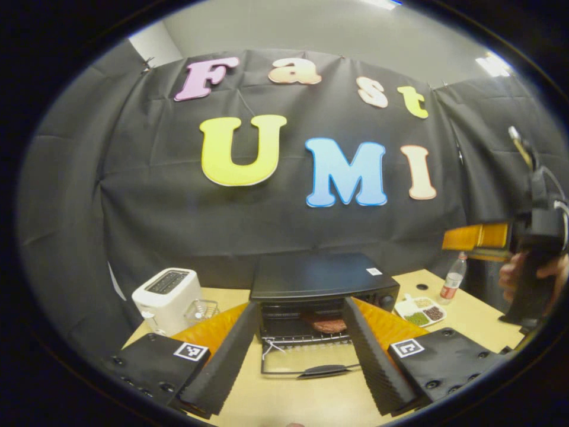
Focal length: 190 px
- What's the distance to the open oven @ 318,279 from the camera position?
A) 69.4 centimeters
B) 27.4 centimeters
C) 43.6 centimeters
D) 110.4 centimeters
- C
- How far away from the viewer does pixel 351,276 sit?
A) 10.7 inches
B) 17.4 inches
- B
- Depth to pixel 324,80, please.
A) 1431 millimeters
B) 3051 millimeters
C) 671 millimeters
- C
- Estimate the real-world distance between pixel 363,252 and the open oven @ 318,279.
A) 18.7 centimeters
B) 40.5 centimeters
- B
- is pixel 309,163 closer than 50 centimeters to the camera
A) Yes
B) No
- B
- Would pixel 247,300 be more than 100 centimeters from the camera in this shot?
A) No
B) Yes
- A
